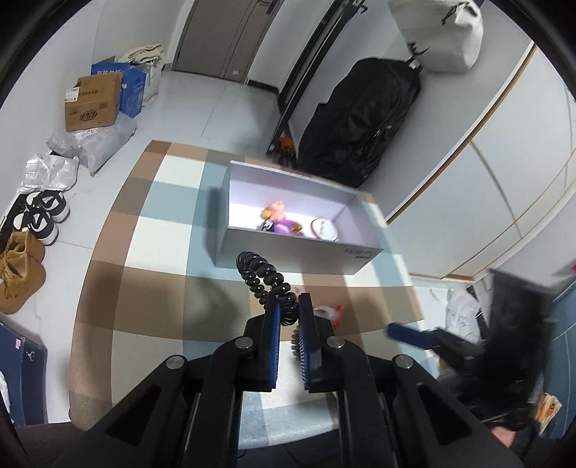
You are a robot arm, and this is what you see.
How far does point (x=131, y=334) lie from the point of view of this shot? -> 5.5 in
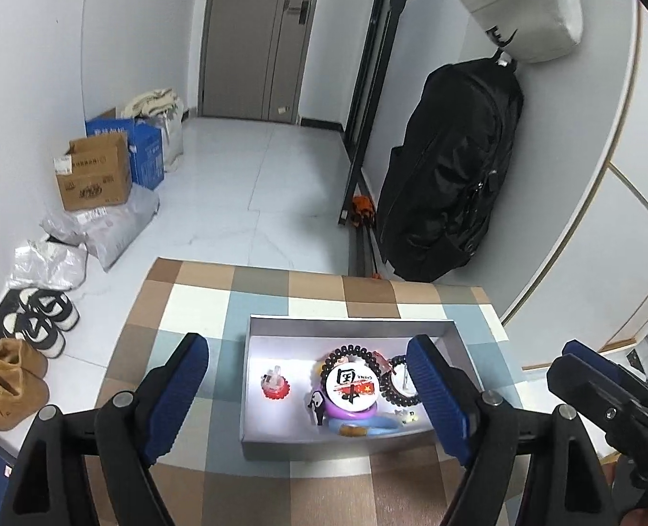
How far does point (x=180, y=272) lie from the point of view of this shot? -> 11.9 in
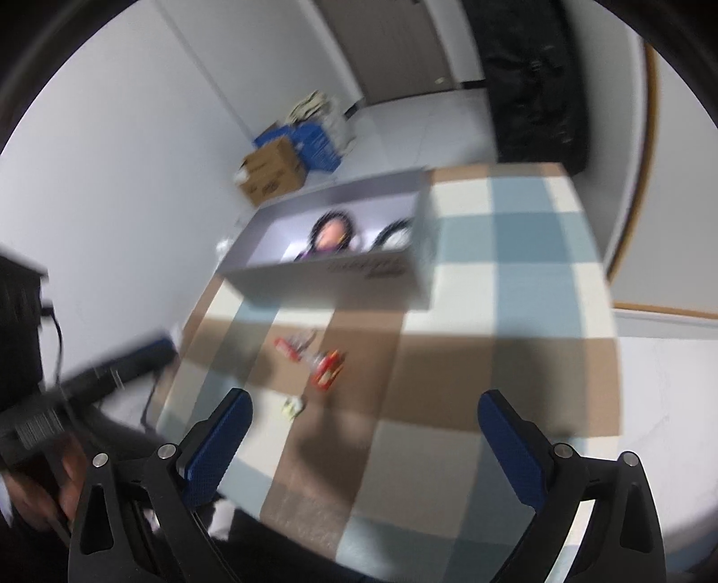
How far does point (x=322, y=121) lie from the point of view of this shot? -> 47.2 in
